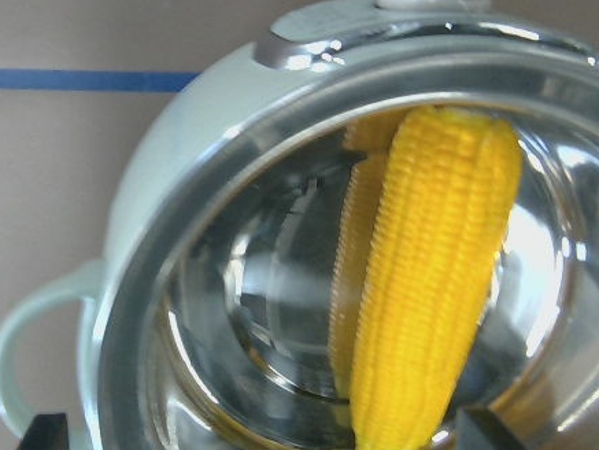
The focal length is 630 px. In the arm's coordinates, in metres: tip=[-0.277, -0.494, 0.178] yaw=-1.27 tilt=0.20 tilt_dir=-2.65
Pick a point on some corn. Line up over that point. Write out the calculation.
Corn: pixel (453, 174)
Where the gripper would land: (222, 231)
Offset right in the picture: about 0.084 m
Offset up in the picture: about 0.039 m
Picture right, in the arm's axes = (cos(yaw), sin(yaw)) = (cos(-1.27), sin(-1.27)) = (0.296, -0.955)
Picture up, in the arm's axes = (-sin(yaw), cos(yaw)) = (0.955, 0.296)
Move = offset right * picture right + offset up * picture up = 0.084 * (0.296, -0.955) + 0.039 * (0.955, 0.296) = (0.062, -0.069) m
Goal = tip + move = (-0.277, -0.494) + (0.062, -0.069) = (-0.215, -0.563) m
Distance to move = sqrt(0.062^2 + (-0.069)^2) = 0.093 m
Lined up to begin with (within 0.02 m)? 0.093 >= 0.02, so no
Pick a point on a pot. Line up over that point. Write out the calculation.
Pot: pixel (218, 420)
Where the gripper would land: (222, 231)
Offset right in the picture: about -0.004 m
Offset up in the picture: about -0.080 m
Picture right, in the arm's axes = (cos(yaw), sin(yaw)) = (cos(-1.27), sin(-1.27)) = (0.296, -0.955)
Picture up, in the arm's axes = (-sin(yaw), cos(yaw)) = (0.955, 0.296)
Move = offset right * picture right + offset up * picture up = -0.004 * (0.296, -0.955) + (-0.080) * (0.955, 0.296) = (-0.078, -0.020) m
Goal = tip + move = (-0.277, -0.494) + (-0.078, -0.020) = (-0.355, -0.514) m
Distance to move = sqrt((-0.078)^2 + (-0.020)^2) = 0.081 m
Lined up to begin with (within 0.02 m)? 0.081 >= 0.02, so no
